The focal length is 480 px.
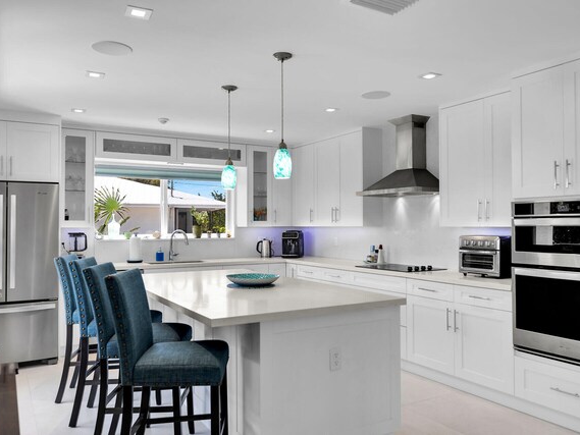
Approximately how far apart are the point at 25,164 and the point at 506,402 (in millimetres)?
4614

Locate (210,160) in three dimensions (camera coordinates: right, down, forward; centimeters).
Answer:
(-98, -70, 592)

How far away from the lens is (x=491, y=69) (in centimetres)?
340

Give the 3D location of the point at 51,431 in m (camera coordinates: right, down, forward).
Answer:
(-1.52, 1.36, 3.03)

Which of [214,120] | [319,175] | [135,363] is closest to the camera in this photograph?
[135,363]

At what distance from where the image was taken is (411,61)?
3232mm

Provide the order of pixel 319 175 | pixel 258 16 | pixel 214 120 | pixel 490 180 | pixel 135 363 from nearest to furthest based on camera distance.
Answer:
pixel 135 363 → pixel 258 16 → pixel 490 180 → pixel 214 120 → pixel 319 175

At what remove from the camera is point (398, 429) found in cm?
278

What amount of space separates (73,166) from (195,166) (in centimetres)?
148

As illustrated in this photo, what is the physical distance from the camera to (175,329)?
2.96 meters

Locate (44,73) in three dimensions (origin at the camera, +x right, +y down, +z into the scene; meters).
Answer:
(-1.76, -1.03, 3.42)

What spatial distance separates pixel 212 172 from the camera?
6.37 metres

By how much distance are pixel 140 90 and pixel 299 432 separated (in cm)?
283

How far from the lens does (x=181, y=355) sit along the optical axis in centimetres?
214

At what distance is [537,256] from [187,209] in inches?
167

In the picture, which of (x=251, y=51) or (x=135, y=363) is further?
(x=251, y=51)

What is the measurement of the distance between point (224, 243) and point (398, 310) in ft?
12.6

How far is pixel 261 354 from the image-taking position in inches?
89.7

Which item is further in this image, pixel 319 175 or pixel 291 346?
pixel 319 175

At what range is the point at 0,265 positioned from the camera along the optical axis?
4.34 meters

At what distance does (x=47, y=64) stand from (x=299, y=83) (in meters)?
1.77

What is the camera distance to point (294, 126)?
207 inches

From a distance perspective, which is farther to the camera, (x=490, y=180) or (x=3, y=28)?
(x=490, y=180)
